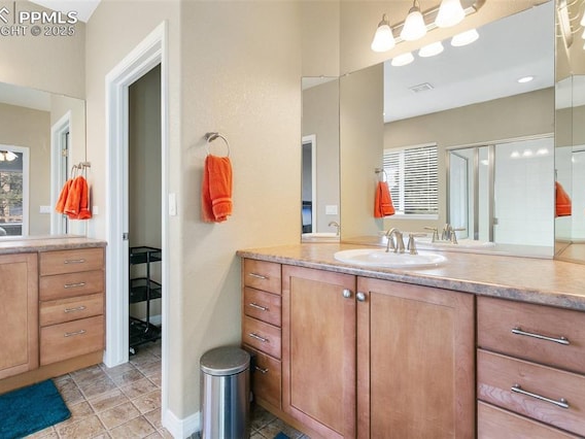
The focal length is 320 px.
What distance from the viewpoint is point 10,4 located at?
7.43 ft

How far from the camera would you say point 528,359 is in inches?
36.7

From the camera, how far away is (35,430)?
158 cm

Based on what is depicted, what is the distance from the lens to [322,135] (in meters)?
2.23

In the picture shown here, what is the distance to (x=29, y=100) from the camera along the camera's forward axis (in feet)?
7.72

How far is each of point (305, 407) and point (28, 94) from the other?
2930mm

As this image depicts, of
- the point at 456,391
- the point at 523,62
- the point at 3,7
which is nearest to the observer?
the point at 456,391

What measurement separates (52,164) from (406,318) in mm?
2756

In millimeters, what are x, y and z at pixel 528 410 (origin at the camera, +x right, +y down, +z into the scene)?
(670, 543, 935)

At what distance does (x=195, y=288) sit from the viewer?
1625 millimetres

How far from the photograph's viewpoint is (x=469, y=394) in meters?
1.04

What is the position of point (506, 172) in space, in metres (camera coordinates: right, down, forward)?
(1.06, -0.23, 1.63)

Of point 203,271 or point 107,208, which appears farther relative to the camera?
point 107,208

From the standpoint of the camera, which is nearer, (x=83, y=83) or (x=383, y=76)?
(x=383, y=76)

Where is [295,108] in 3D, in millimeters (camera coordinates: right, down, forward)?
(14, -755, 2163)

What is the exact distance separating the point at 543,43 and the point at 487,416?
1608mm

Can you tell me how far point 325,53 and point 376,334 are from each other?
1.89 meters

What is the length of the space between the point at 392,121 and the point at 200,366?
69.9 inches

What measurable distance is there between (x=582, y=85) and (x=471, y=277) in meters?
1.13

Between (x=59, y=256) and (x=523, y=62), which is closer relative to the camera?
(x=523, y=62)

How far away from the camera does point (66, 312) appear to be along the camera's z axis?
2124 millimetres

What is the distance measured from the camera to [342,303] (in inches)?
53.3

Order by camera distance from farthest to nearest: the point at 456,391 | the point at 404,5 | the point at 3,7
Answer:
the point at 3,7 → the point at 404,5 → the point at 456,391
